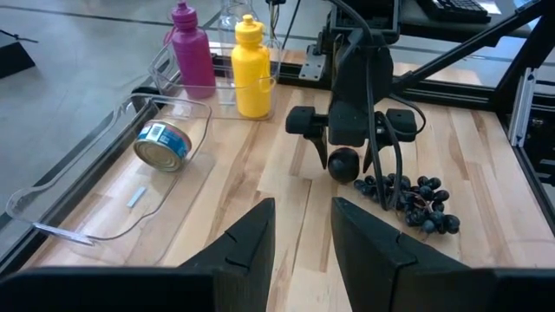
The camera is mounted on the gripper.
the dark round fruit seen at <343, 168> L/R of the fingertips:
right
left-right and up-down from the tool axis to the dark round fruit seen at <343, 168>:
right by 9.1 cm; down by 11.3 cm
